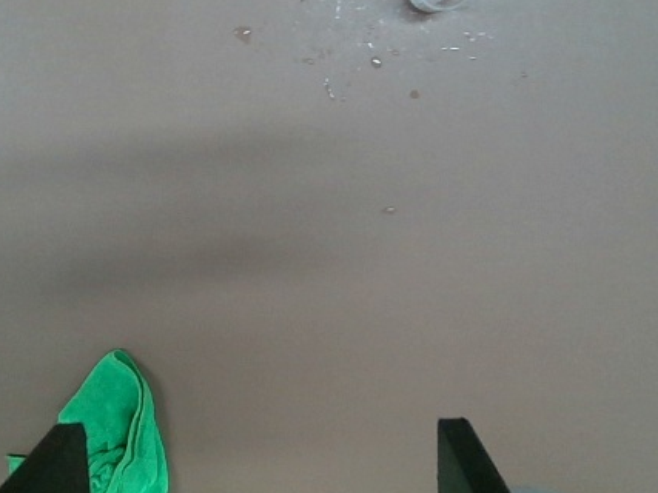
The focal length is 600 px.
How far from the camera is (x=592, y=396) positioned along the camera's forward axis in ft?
2.097

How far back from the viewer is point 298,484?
2.187 feet

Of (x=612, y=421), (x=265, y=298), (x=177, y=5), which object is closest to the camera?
(x=177, y=5)

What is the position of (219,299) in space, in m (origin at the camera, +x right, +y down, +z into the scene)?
(-0.110, 0.053, 0.600)

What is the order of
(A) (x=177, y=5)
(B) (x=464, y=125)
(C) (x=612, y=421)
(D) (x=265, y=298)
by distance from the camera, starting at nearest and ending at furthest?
(A) (x=177, y=5) < (B) (x=464, y=125) < (D) (x=265, y=298) < (C) (x=612, y=421)

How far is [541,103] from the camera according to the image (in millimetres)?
545

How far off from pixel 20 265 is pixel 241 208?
0.232 m

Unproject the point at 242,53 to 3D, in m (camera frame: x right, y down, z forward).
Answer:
(-0.078, -0.176, 0.529)

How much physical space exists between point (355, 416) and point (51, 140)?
1.357 ft

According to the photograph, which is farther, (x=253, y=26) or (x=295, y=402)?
(x=295, y=402)

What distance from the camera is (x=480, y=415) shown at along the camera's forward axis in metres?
0.644

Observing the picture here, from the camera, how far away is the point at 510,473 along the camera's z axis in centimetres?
66.7

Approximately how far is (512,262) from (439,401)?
16.5 centimetres

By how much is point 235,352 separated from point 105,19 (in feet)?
1.131

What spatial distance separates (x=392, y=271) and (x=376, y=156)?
0.116 metres

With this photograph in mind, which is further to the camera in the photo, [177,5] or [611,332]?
[611,332]

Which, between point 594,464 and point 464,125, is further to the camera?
point 594,464

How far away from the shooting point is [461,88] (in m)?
0.541

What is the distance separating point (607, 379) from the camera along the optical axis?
63.3cm

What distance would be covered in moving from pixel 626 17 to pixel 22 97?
21.79 inches

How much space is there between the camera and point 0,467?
2.150 feet

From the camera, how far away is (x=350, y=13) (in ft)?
1.707

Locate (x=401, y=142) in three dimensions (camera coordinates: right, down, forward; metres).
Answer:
(0.067, -0.097, 0.556)
